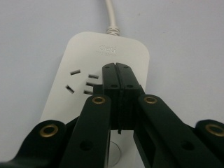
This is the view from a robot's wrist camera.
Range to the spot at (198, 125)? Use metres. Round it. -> About 0.06 m.
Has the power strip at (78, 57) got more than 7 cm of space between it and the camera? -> Yes.
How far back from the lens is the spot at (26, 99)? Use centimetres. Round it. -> About 14 cm.
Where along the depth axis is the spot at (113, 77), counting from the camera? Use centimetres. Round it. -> About 9 cm.
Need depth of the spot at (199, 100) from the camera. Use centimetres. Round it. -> About 14 cm.
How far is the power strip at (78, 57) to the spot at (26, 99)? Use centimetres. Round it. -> About 7 cm.
